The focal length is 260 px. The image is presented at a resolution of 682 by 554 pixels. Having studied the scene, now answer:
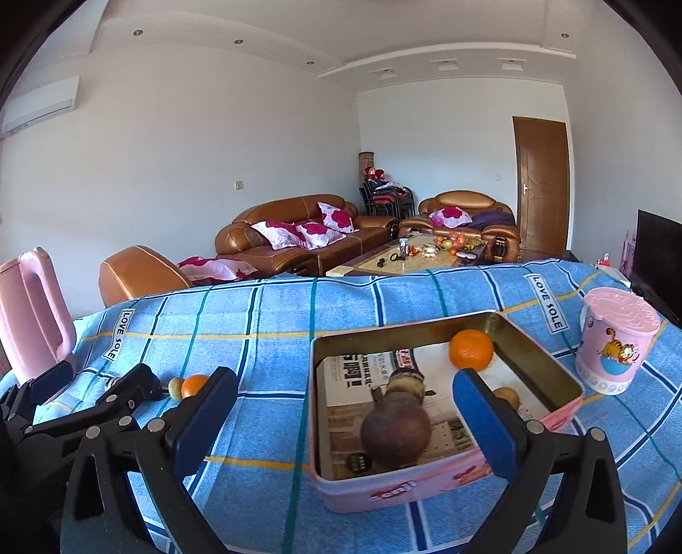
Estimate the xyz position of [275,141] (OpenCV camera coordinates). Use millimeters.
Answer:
(-814, -1802, 2650)

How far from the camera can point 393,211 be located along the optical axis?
363.7cm

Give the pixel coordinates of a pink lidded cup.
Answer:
[616,341]

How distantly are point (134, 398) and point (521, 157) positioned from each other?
14.501 ft

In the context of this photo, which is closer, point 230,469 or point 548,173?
point 230,469

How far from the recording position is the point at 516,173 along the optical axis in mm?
2979

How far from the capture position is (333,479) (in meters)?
0.146

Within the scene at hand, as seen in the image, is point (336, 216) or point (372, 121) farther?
point (372, 121)

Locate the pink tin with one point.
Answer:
(405, 328)

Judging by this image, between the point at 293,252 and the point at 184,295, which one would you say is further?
the point at 293,252

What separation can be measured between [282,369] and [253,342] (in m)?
0.053

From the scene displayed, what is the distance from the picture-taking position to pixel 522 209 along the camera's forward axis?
3.141m

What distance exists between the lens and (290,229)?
2.285 metres

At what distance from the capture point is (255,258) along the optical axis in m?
1.941

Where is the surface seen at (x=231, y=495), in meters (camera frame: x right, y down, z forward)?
(-0.079, 0.142, 0.130)

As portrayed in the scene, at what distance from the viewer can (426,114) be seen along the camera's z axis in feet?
10.892

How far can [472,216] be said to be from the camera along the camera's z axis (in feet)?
9.879

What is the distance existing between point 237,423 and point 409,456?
5.89 inches

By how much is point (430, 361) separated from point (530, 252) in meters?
4.089

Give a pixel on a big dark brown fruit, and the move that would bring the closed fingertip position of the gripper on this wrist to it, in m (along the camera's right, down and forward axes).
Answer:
(396,431), offset (0.031, 0.046, 0.011)

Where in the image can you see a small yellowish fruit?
(507, 396)
